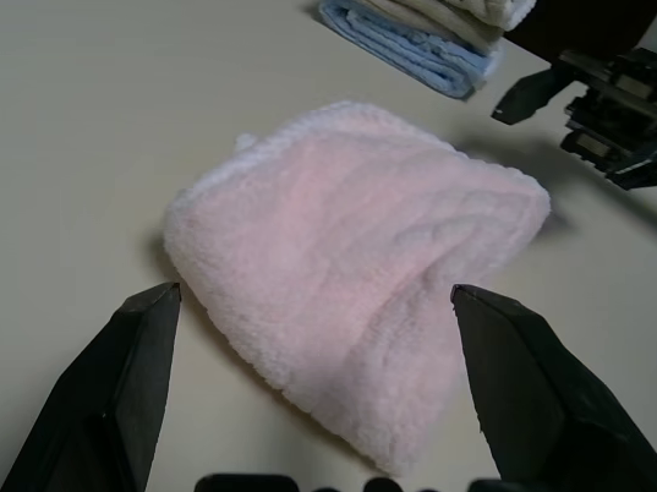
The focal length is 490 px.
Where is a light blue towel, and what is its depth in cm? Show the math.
Location: (449, 69)
Edges: (324, 19), (485, 77)
Span in the image = √((485 - 324)² + (77 - 19)²) = 171 px
True span ≈ 16.0 cm
Depth = focal length · true span / span in the image = 490 · 16.0 / 171 = 45.8 cm
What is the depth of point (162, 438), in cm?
15.5
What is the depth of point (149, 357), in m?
0.099
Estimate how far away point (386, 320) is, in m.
0.190
